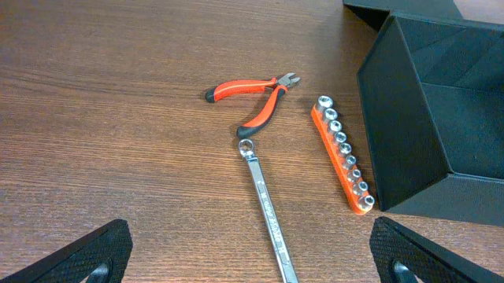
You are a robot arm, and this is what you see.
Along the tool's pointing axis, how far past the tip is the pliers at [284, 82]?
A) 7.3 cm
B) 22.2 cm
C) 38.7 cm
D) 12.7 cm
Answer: B
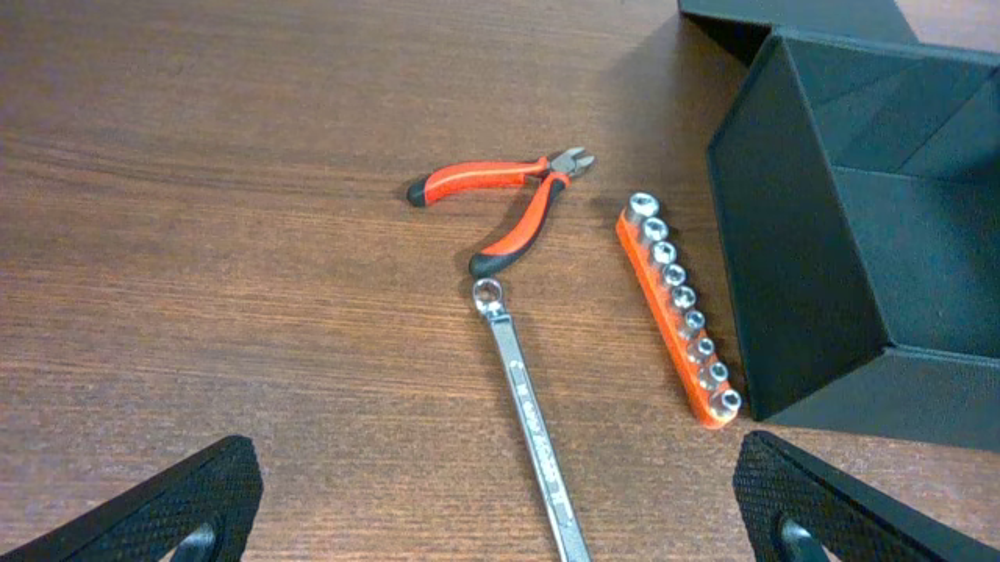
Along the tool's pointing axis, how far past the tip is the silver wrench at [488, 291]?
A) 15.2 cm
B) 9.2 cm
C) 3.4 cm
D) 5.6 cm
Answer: A
